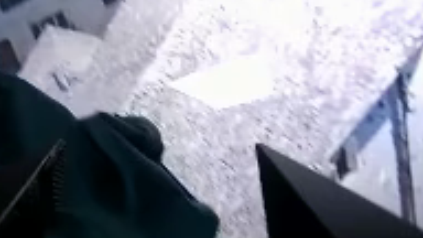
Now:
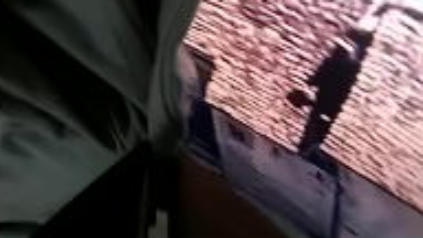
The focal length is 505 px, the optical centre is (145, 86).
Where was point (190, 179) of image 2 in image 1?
on the gripper
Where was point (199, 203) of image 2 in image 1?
on the gripper
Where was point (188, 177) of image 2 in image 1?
on the gripper
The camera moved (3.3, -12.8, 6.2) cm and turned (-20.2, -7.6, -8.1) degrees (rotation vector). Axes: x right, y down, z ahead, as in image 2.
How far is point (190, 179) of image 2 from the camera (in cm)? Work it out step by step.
In image 1: it moves with the camera, so can't triangulate
Depth by eye ≈ 13.2 cm
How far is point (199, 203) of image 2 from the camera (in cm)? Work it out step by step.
In image 1: it moves with the camera, so can't triangulate
Depth by eye ≈ 11.7 cm
